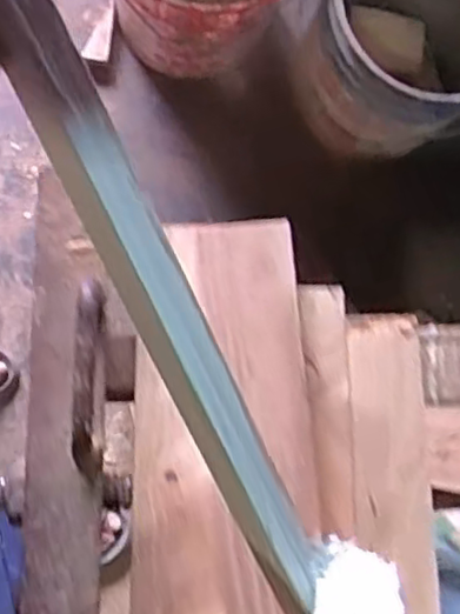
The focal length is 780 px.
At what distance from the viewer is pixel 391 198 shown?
4.661 ft

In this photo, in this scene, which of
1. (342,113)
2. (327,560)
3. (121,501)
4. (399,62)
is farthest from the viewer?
(399,62)

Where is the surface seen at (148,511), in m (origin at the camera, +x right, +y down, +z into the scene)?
(-0.062, 0.151, 0.591)

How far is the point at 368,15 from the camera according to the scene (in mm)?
1292

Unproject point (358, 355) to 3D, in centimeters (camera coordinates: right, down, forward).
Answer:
(9.7, 3.6, 61.5)

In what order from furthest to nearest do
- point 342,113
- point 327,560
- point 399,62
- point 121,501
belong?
point 399,62, point 342,113, point 121,501, point 327,560

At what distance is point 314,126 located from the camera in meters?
1.310

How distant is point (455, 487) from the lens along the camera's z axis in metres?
1.131

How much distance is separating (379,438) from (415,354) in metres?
0.071

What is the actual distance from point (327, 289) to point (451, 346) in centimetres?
11.8

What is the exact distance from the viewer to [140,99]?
1374 millimetres

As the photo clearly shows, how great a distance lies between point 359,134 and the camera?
119.8cm

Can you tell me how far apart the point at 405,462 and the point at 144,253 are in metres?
0.330

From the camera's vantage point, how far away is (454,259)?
1.417 metres

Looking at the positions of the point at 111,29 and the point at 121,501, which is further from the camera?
the point at 111,29

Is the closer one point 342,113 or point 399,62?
point 342,113

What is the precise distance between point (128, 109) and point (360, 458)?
0.948 m

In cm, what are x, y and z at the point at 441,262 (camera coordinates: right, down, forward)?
(37.3, -8.2, 142.7)

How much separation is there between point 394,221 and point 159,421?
3.103ft

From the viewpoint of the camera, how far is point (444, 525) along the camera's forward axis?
1128 millimetres

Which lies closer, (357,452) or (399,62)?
(357,452)

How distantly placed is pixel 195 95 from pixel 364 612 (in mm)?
1083

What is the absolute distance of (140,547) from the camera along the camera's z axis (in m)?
0.591
